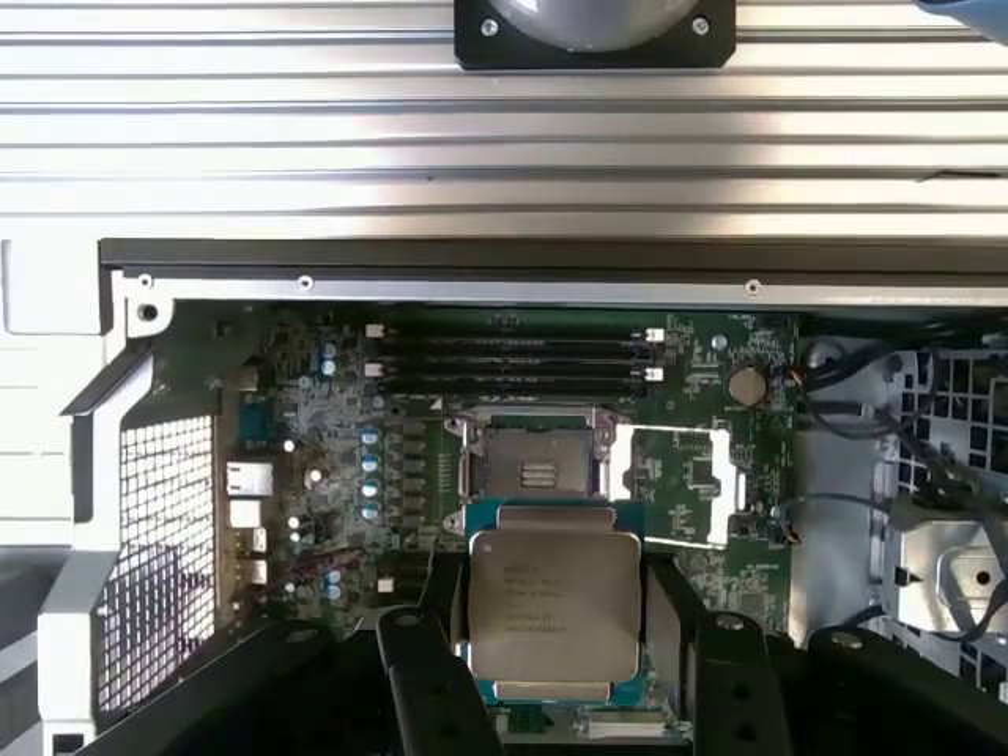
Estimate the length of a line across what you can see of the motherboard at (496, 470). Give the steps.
Actual size ~ 28.4 cm
Edges: (271, 470), (791, 470)
Apparent size = 791 - 271 = 520 px
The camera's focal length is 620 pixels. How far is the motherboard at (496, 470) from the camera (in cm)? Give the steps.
Depth = focal length * actual size / apparent size = 620 * 28.4 / 520 = 33.9 cm
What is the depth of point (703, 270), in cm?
19.3
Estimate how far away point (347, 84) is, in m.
0.360
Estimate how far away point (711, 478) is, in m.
0.347
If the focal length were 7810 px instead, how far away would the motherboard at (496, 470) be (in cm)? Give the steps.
Depth = focal length * actual size / apparent size = 7810 * 28.4 / 520 = 426.5 cm
